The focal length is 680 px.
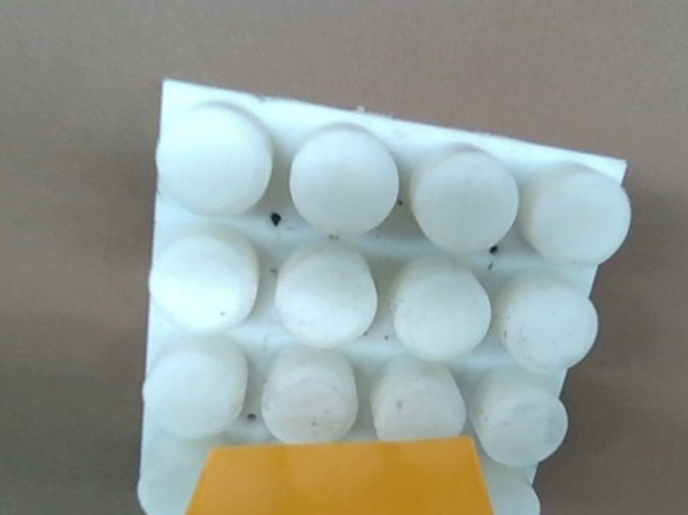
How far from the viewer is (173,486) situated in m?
0.191

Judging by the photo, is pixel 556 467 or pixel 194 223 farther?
pixel 556 467

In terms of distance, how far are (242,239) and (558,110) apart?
9.5 centimetres

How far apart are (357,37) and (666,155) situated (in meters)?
0.096

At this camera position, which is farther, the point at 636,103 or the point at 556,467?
the point at 556,467

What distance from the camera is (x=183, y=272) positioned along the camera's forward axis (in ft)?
0.566

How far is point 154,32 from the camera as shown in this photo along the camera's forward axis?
0.587ft

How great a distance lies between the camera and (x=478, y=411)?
7.65 inches

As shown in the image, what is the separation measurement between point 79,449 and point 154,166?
0.308ft

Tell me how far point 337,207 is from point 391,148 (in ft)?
0.080

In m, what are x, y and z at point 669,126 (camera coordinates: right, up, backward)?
(0.095, 0.038, -0.193)

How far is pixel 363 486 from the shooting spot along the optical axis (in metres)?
0.141

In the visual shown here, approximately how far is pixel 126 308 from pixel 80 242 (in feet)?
0.073

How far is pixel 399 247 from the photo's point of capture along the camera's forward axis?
0.191 metres

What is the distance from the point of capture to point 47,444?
8.32 inches

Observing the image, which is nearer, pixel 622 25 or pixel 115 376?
pixel 622 25

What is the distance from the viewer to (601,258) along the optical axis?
0.180 meters

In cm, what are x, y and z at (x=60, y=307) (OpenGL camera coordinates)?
(-8.1, -1.5, -19.9)

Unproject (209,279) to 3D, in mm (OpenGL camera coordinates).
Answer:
(-34, -6, -174)

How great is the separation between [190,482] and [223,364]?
3.7 cm

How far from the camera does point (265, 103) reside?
180mm
